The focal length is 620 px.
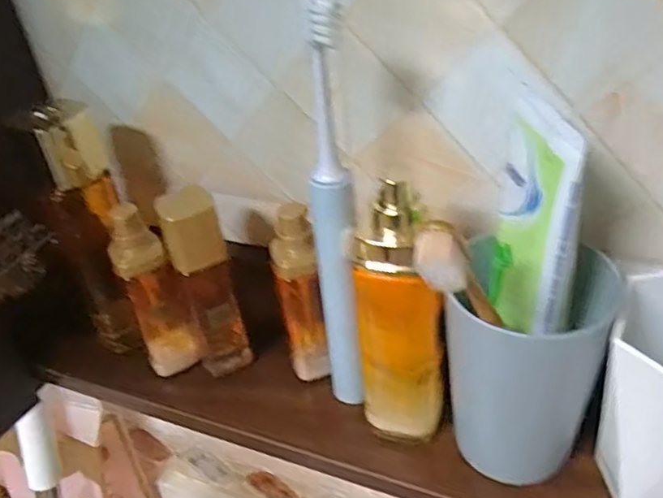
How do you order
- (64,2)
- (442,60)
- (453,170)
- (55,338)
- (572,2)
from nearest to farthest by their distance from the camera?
(572,2)
(442,60)
(453,170)
(64,2)
(55,338)

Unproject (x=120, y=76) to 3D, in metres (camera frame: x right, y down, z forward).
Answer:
(-0.125, -0.102, 0.375)

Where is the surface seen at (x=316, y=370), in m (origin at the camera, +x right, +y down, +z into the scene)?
(-0.009, 0.074, 0.373)

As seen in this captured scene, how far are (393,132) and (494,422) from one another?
0.505 ft

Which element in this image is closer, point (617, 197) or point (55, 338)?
point (617, 197)

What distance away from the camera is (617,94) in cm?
25.8

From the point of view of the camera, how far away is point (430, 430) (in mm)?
330

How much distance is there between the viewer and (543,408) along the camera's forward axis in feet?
0.94

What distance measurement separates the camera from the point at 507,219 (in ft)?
0.88

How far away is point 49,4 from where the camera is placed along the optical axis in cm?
36.5

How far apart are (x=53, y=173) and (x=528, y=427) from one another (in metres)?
0.28

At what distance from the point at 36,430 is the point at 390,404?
36.1cm

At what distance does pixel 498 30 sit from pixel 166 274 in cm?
22.2

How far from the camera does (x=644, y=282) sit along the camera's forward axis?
270 mm

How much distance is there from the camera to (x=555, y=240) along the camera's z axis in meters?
0.24

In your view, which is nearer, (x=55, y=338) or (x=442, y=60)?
(x=442, y=60)

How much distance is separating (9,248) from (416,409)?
0.27m

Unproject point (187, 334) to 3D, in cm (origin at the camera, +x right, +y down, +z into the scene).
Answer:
(-9.0, 5.4, 38.9)

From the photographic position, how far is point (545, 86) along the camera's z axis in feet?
0.88

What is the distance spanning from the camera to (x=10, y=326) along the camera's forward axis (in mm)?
399

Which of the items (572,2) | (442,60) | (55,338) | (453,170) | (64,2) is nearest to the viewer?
(572,2)

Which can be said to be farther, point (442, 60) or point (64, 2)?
point (64, 2)

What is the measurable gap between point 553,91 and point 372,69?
3.37 inches
